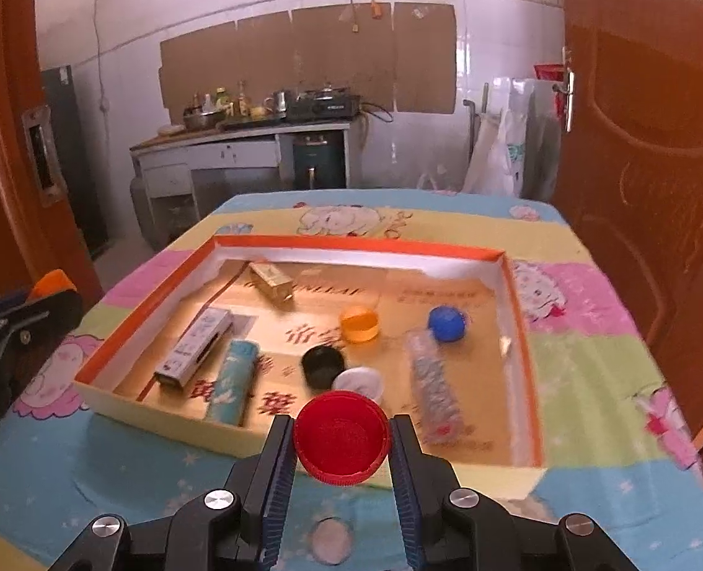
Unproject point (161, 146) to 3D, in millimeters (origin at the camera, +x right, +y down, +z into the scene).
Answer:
(-967, -741, 1714)

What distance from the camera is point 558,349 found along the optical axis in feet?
0.870

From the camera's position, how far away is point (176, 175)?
182.9cm

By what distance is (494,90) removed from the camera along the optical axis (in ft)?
6.009

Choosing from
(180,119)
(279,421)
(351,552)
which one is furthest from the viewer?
(180,119)

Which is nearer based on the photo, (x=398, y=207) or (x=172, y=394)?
(x=172, y=394)

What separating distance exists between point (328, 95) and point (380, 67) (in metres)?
0.478

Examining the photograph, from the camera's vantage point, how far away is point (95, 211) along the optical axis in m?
2.412

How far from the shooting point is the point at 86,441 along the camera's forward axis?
0.201 m

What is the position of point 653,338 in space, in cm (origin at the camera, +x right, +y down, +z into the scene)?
(54.4, 7.7, 52.7)

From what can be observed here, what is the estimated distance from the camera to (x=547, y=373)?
245mm

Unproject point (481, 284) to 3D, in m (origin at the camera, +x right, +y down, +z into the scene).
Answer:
(0.118, -0.002, 0.335)

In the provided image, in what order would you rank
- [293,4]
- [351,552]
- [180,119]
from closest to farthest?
[351,552] < [293,4] < [180,119]

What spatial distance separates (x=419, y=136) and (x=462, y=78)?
42.9cm

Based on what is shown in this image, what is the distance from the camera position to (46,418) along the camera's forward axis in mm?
214

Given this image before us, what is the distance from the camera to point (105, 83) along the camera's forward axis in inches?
80.36

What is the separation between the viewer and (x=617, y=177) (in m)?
0.651

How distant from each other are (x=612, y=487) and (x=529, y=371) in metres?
0.091

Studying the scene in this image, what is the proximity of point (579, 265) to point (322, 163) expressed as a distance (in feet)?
5.140

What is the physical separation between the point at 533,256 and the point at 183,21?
2499 millimetres

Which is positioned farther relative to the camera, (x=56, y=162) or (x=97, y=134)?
(x=97, y=134)

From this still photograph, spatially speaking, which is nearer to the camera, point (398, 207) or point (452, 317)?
point (452, 317)

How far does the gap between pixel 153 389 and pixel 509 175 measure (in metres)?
1.443
